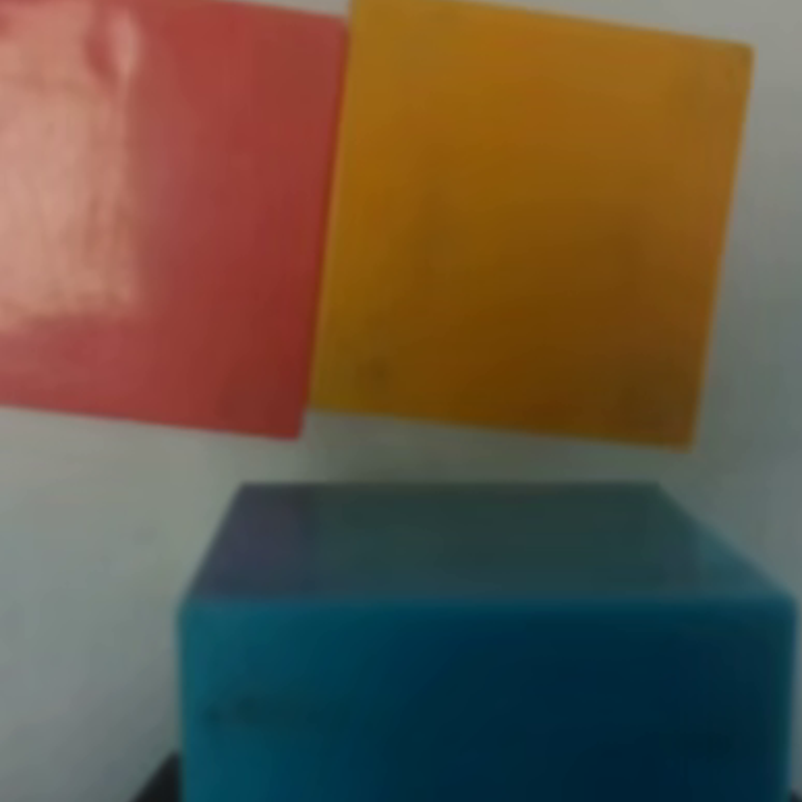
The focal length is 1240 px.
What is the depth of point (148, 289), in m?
0.121
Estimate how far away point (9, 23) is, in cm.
11.7
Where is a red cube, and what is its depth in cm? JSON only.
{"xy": [106, 210], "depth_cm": 12.0}
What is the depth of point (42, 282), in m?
0.120
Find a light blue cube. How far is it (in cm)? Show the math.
Location: (488, 734)
Endpoints: (181, 733), (790, 733)
Apparent span = 790 - 181 = 609 px
Real span ≈ 4.3 cm
Depth = focal length · real span / apparent span = 1240 · 4.3 / 609 = 8.8 cm
